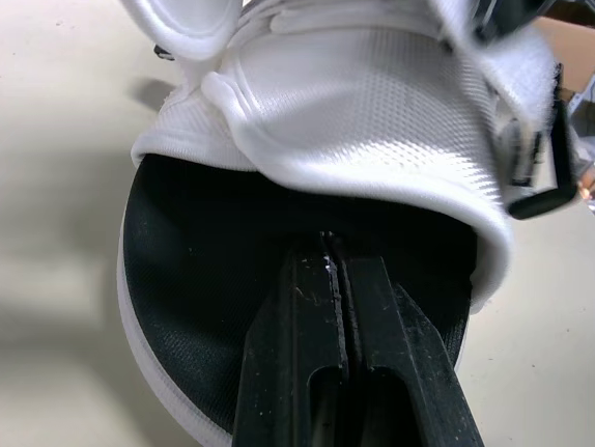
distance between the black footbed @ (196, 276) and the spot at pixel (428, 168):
5.7 centimetres
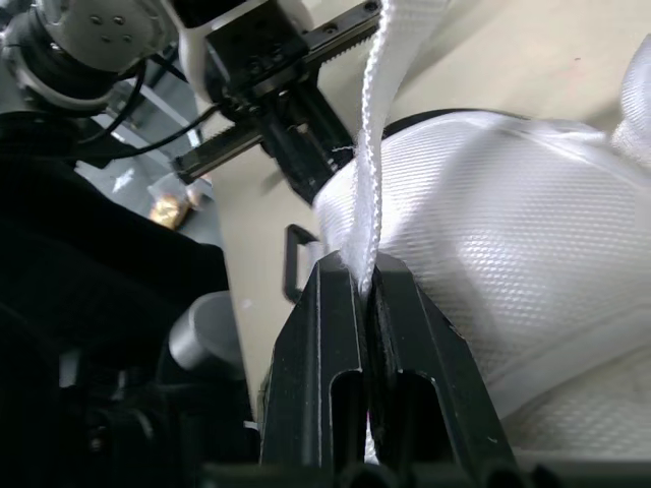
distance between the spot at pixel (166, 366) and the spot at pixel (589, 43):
40.4 centimetres
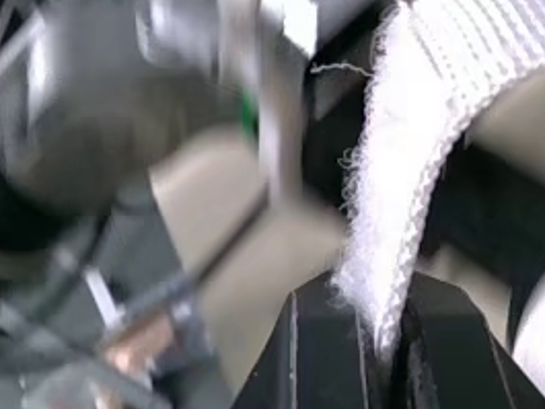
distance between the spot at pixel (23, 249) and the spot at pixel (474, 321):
27.3 centimetres
